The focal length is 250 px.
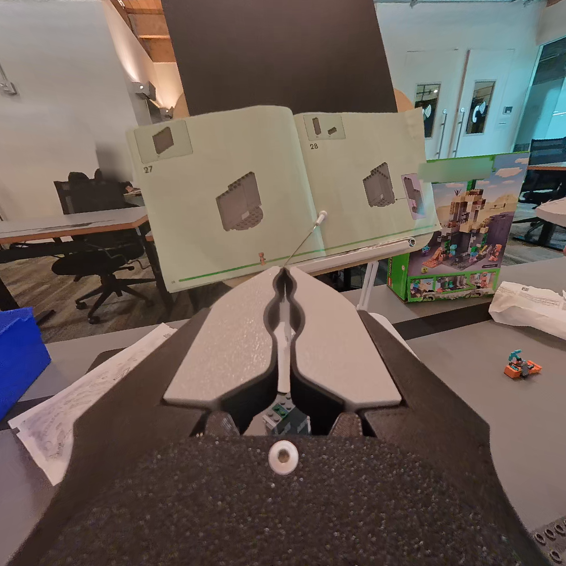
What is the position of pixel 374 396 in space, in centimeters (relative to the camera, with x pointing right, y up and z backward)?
(2.4, -3.0, -6.4)

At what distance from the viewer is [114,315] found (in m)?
2.007

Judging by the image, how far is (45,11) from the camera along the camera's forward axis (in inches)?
120.00

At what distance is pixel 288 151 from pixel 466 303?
0.463m

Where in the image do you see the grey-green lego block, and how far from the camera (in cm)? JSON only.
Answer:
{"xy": [286, 418], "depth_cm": 22.7}

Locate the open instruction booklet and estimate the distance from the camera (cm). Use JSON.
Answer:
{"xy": [280, 196], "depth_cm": 28.5}

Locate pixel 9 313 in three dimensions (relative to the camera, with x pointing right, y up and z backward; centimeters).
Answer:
(-43.2, -4.9, -40.1)

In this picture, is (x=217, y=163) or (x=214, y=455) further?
(x=217, y=163)

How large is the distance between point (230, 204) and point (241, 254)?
55 millimetres

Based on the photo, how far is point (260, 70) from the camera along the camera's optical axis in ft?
0.966

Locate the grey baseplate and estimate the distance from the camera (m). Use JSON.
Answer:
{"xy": [560, 540], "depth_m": 0.145}

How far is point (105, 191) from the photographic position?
2.202 meters

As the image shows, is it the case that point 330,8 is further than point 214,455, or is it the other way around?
point 330,8

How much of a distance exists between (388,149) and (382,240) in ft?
0.422

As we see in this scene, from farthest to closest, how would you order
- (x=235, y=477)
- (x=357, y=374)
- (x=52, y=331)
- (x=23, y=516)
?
(x=52, y=331) → (x=23, y=516) → (x=357, y=374) → (x=235, y=477)

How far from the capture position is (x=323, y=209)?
30.9 centimetres

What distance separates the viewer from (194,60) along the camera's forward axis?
0.275 m

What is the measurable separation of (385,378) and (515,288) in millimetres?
635

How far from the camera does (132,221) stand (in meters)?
1.447

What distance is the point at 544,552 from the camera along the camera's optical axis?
0.142m
